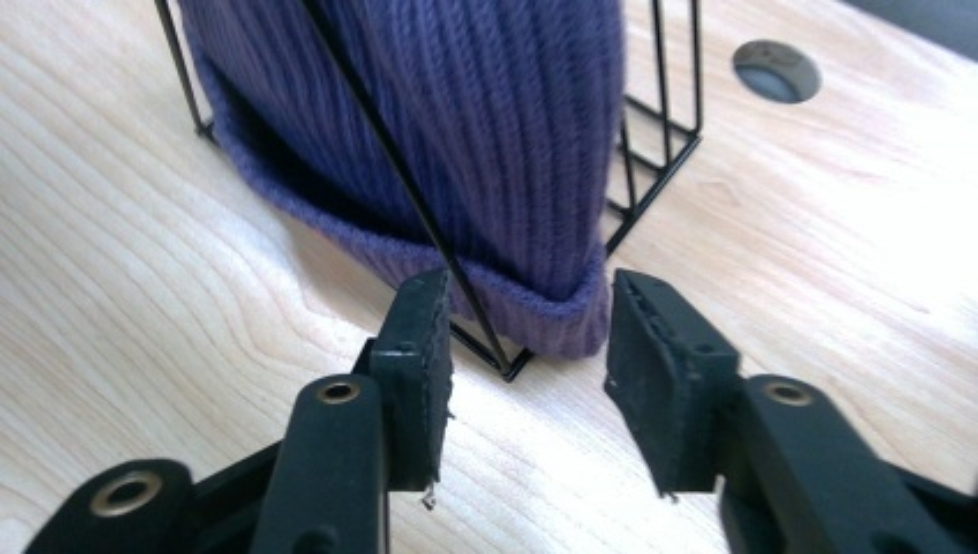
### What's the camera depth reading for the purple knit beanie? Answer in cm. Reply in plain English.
The z-distance from the camera to the purple knit beanie is 10.6 cm.

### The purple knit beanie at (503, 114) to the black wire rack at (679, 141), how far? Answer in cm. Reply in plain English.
The direct distance between the purple knit beanie at (503, 114) and the black wire rack at (679, 141) works out to 17.7 cm.

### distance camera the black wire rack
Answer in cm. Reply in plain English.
From the lens, the black wire rack is about 25.3 cm away.

